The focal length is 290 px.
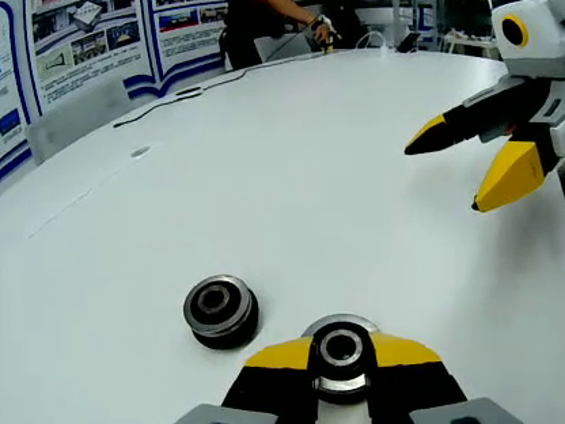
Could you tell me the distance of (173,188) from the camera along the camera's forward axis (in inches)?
12.62

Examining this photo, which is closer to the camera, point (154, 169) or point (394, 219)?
point (394, 219)

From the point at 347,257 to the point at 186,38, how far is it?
250.3 centimetres

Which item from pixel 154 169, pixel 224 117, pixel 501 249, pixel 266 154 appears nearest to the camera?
pixel 501 249

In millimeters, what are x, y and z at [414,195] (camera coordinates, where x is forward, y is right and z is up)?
(228, 113, 15)

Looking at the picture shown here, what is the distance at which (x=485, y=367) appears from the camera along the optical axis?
0.102m

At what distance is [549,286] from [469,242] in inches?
2.72

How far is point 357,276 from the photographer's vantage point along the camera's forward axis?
17.3 cm

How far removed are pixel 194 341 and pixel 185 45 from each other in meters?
2.511

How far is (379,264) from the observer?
0.177 meters

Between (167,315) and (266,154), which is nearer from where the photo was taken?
(167,315)

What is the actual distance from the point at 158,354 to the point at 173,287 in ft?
0.179

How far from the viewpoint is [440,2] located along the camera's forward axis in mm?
2496

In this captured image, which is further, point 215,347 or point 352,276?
point 352,276

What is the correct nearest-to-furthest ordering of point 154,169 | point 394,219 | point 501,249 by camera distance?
point 501,249 → point 394,219 → point 154,169

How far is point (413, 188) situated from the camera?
0.237 m

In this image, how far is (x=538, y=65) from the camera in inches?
4.95

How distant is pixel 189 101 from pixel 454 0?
231.36 inches

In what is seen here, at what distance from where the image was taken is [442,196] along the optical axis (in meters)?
0.219

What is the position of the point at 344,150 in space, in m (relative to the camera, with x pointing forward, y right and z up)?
(0.320, 0.070, 0.071)

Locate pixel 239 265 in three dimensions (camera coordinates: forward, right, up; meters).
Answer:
(0.201, -0.031, -0.038)

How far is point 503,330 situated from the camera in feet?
0.372

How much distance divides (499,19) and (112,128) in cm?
94.3
